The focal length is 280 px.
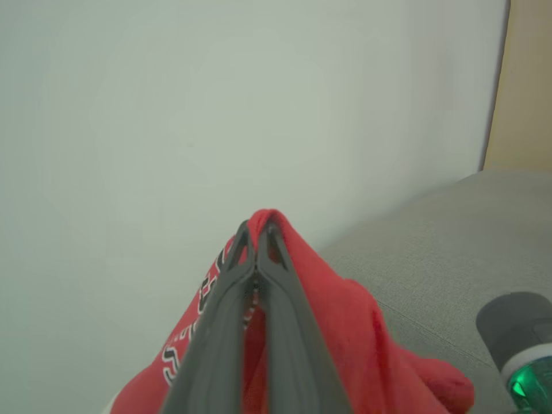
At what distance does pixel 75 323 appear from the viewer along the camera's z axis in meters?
0.473

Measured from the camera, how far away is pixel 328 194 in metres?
0.811

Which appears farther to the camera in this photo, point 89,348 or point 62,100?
point 89,348

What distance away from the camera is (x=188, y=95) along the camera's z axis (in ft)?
1.687

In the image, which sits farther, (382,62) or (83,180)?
(382,62)

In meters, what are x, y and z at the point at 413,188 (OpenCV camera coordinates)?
(0.523, -0.071, 1.095)

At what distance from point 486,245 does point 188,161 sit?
0.645 m

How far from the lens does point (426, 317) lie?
1.479 feet

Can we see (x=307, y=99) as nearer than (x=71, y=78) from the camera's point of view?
No

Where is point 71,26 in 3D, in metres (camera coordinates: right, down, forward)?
(-0.298, -0.266, 0.380)

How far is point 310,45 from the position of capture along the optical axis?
64.9 centimetres

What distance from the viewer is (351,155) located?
2.726 feet

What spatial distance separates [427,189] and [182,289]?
3.330 ft

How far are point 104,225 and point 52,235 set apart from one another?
81 millimetres

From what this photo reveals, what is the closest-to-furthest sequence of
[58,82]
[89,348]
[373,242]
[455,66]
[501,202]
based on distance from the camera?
[58,82]
[89,348]
[373,242]
[501,202]
[455,66]

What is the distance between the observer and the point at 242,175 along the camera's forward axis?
626mm

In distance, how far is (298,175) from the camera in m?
0.726

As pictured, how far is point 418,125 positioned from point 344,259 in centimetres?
66.1

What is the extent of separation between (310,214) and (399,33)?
0.572 m

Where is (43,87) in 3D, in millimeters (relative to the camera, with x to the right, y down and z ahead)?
(-341, -178, 379)

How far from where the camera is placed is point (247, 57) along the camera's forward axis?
1.854ft

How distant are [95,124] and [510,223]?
0.907 meters

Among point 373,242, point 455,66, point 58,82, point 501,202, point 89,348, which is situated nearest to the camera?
point 58,82
